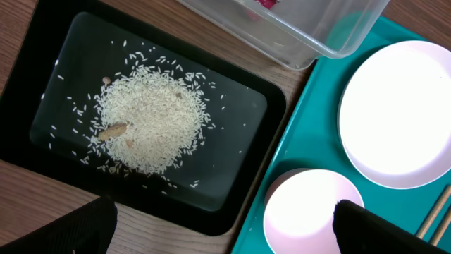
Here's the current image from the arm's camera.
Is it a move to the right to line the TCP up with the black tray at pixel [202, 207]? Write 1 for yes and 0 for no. 0
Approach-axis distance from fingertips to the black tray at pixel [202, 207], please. Roughly 14.9cm
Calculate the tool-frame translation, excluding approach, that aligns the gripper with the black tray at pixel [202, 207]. Left 3.0cm, down 15.0cm
